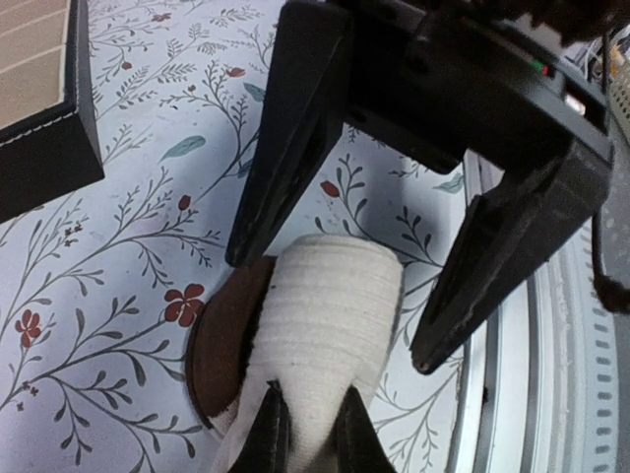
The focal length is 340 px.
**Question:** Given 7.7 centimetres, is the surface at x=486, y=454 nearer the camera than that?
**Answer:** no

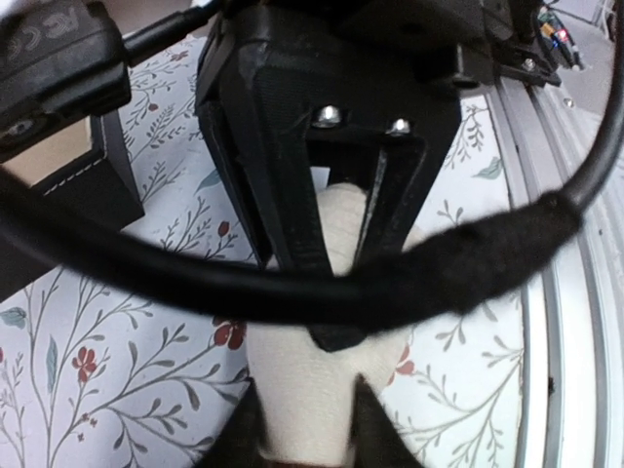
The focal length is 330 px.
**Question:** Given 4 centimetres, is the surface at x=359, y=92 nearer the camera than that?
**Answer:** no

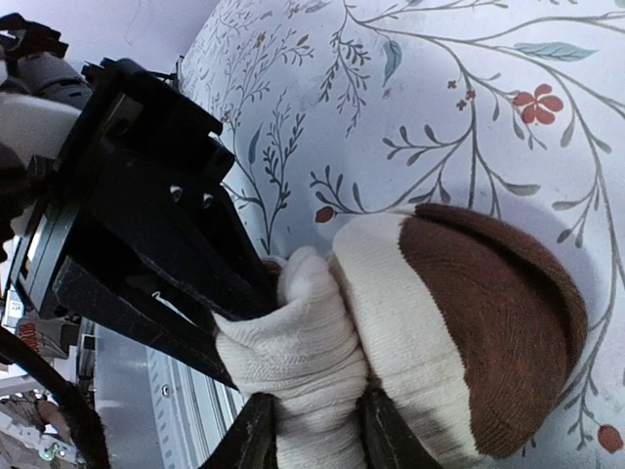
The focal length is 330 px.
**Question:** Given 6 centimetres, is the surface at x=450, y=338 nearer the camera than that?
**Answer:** no

